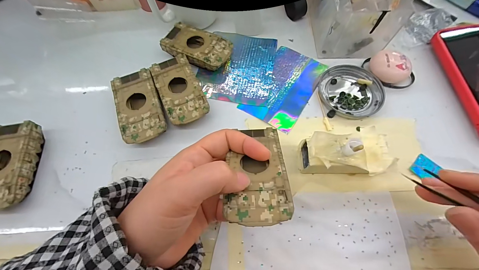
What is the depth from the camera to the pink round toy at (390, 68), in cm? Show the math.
Opposite edges: (369, 67), (412, 67)
Real size across the line of sight ≈ 5.6 cm
Size in pixels = 412 - 369 = 43 px
Focal length ≈ 200 px
Distance = focal length · real size / size in pixels = 200 · 5.6 / 43 = 26.0 cm
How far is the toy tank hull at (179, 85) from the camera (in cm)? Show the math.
Opposite edges: (167, 60), (192, 121)
Real size across the line of sight ≈ 8.6 cm
Size in pixels = √((192 - 167)² + (121 - 60)²) = 66 px
Distance = focal length · real size / size in pixels = 200 · 8.6 / 66 = 26.1 cm
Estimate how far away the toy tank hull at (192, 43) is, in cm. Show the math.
Opposite edges: (166, 35), (228, 58)
Real size across the line of sight ≈ 9.5 cm
Size in pixels = √((228 - 166)² + (58 - 35)²) = 66 px
Distance = focal length · real size / size in pixels = 200 · 9.5 / 66 = 28.8 cm
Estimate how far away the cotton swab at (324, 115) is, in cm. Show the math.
Opposite edges: (316, 91), (331, 130)
Real size across the line of sight ≈ 5.2 cm
Size in pixels = √((331 - 316)² + (130 - 91)²) = 42 px
Distance = focal length · real size / size in pixels = 200 · 5.2 / 42 = 24.8 cm
